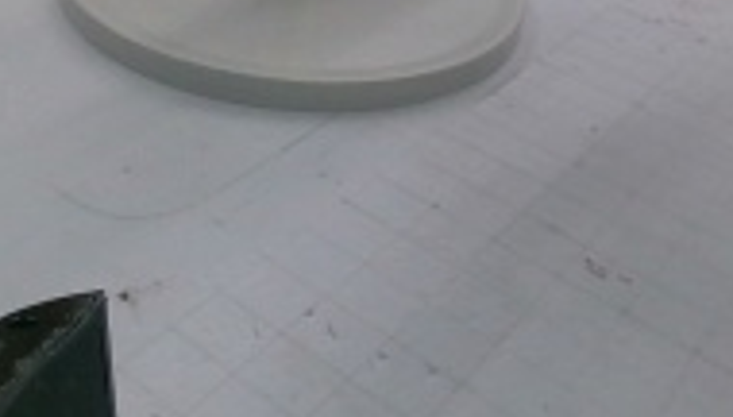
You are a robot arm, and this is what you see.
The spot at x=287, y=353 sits 22.7 centimetres from the camera.
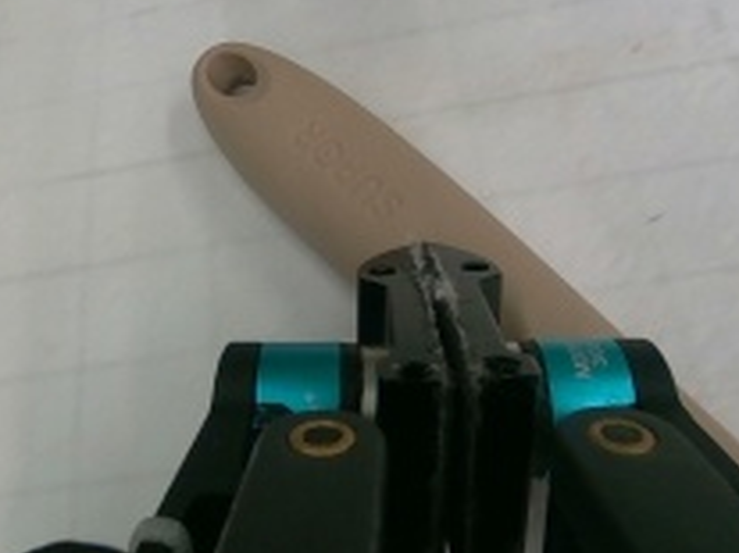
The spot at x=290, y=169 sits 11.9 centimetres from the camera.
